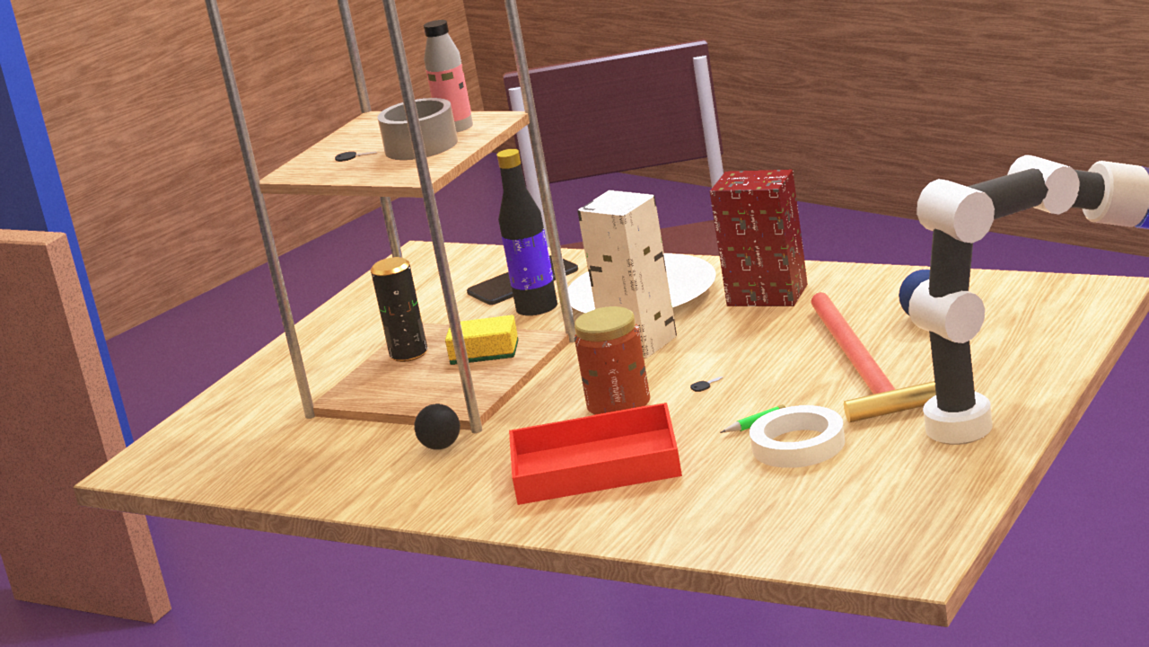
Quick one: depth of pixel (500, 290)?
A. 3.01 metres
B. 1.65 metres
A. 3.01 metres
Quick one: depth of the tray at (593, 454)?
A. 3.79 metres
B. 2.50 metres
B. 2.50 metres
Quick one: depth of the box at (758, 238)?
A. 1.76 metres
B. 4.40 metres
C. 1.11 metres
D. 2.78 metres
D. 2.78 metres
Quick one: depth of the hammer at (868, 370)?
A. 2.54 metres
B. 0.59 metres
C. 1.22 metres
A. 2.54 metres
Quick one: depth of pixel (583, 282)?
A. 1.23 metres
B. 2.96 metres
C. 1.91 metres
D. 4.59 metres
B. 2.96 metres
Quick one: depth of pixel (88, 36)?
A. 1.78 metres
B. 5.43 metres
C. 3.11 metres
B. 5.43 metres
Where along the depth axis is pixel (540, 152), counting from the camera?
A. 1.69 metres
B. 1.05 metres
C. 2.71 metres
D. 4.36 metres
C. 2.71 metres
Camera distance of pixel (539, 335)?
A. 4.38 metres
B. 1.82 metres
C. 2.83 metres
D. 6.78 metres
C. 2.83 metres
